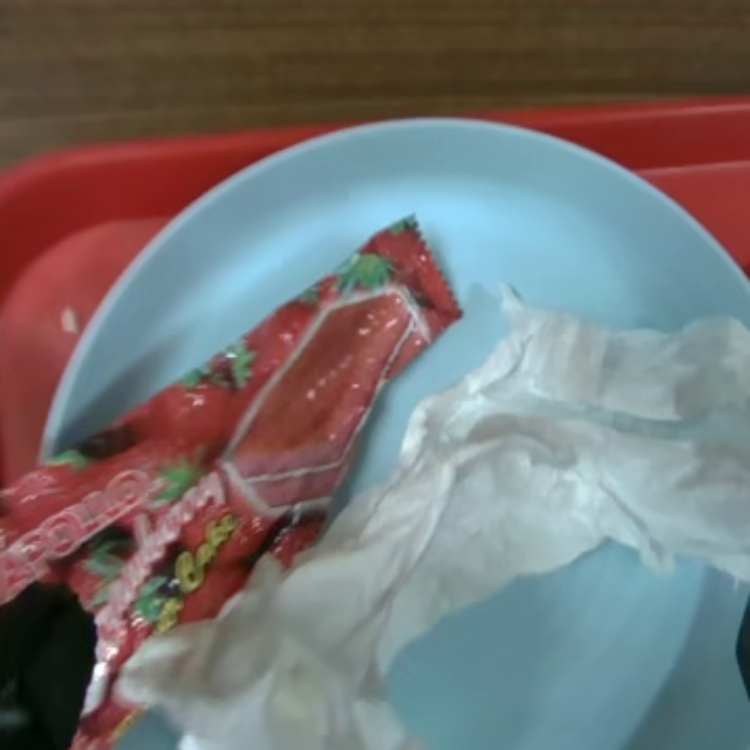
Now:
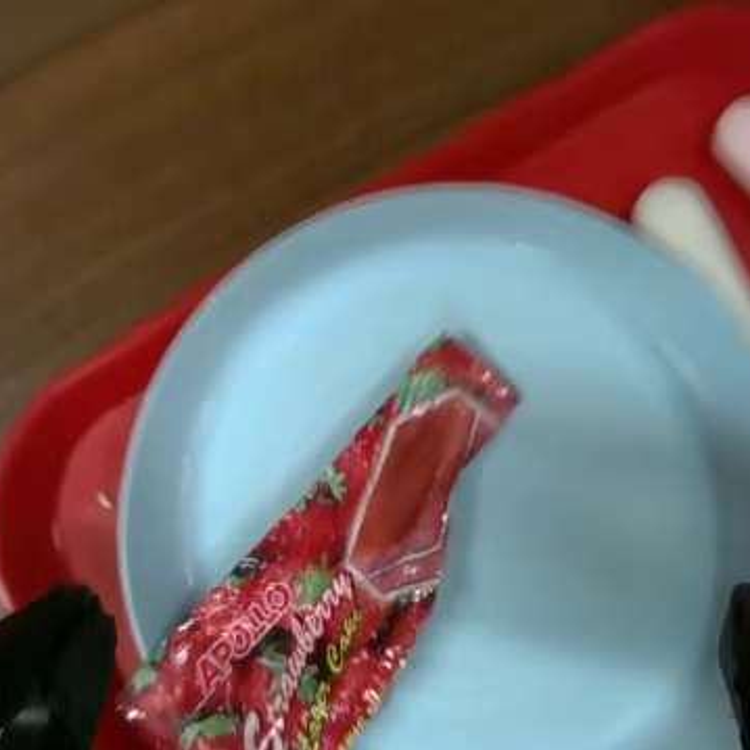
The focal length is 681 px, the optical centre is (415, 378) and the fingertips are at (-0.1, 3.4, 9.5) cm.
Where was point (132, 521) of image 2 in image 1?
[89, 358]
